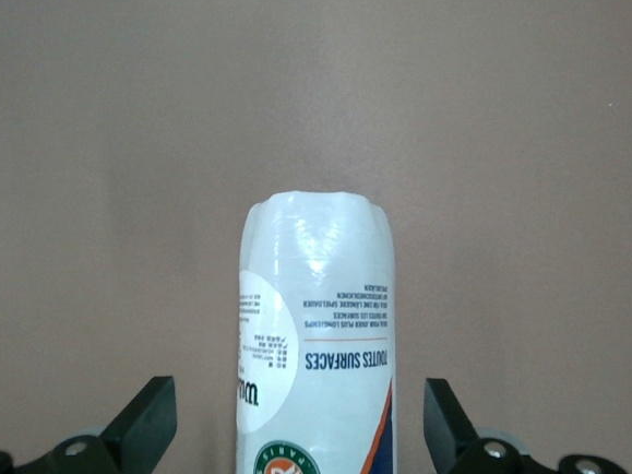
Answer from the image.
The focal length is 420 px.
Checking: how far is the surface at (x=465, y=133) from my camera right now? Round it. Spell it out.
Twenty-six centimetres.
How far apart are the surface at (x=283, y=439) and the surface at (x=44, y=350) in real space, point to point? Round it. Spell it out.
Sixteen centimetres.
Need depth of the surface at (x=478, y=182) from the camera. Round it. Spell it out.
Twenty-five centimetres.
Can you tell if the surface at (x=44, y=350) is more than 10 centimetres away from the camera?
Yes.
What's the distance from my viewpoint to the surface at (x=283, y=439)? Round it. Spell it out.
Sixteen centimetres.
